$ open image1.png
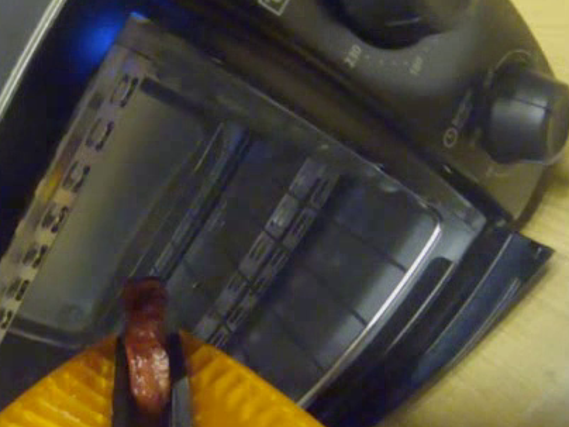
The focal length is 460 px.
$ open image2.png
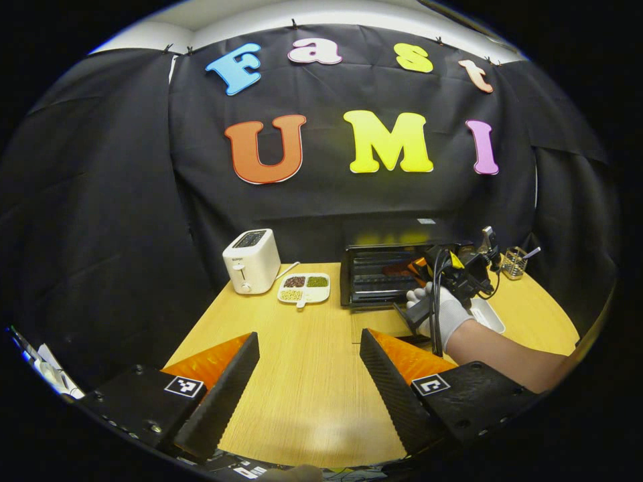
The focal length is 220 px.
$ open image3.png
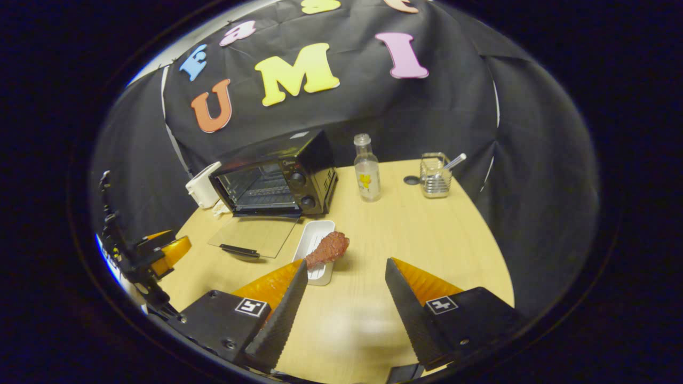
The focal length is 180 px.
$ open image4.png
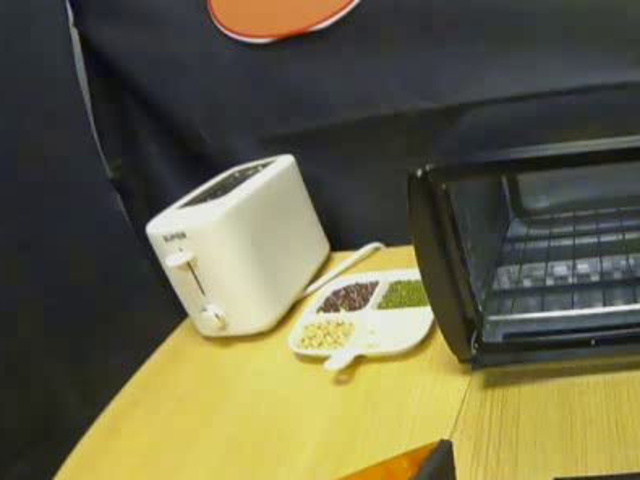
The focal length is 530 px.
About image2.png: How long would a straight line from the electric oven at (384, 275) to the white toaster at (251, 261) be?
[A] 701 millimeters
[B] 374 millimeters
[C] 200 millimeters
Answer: [B]
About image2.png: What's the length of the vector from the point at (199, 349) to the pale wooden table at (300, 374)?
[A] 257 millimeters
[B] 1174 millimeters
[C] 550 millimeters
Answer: [A]
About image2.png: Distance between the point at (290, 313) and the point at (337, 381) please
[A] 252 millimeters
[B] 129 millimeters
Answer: [A]
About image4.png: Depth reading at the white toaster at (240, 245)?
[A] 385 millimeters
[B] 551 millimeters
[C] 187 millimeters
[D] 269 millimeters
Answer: [B]
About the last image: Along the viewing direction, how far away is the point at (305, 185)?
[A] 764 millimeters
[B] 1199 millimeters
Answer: [A]
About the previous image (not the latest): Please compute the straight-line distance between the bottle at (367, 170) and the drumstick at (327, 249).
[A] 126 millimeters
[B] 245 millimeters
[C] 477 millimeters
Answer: [B]
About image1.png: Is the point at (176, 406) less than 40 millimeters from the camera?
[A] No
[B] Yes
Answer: [A]
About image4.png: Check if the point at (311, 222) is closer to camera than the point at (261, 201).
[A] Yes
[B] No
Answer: [B]
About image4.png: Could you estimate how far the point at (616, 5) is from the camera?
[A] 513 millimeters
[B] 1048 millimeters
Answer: [A]
